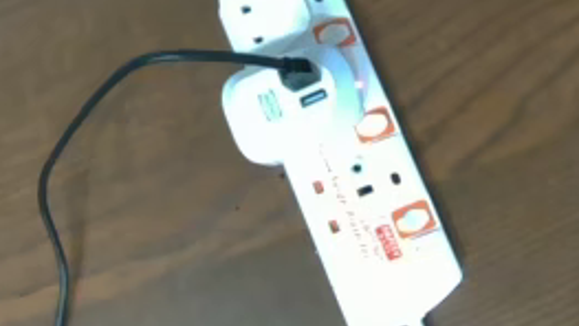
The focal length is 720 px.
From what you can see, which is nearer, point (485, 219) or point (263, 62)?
point (263, 62)

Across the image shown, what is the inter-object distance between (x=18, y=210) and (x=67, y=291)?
6.0 cm

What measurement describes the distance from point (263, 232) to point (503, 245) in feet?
0.44

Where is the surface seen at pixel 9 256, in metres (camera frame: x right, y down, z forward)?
(-0.172, 0.057, 0.435)

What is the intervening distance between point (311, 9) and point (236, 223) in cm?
13.0

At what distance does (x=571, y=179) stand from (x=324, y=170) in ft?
0.44

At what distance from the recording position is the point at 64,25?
1.456ft

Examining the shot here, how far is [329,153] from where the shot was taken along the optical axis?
387 millimetres

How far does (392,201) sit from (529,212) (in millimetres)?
78

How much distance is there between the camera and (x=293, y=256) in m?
0.41

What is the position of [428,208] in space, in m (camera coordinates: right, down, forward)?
(0.073, 0.024, 0.384)

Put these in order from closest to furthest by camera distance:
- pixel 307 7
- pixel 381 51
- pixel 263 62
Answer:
1. pixel 263 62
2. pixel 307 7
3. pixel 381 51

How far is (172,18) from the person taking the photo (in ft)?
1.43

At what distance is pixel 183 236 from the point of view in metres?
0.42

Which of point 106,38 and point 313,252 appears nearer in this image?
point 313,252

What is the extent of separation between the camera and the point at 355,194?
38.4 cm

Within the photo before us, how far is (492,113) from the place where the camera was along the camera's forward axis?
404 mm

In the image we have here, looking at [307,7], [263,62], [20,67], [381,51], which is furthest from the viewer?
[20,67]

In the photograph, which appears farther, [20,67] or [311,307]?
[20,67]

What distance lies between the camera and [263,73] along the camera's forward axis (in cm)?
35.9

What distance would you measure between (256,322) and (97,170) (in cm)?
13.2

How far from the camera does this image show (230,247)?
41.7cm

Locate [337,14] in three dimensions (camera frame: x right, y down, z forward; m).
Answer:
(0.026, -0.082, 0.394)
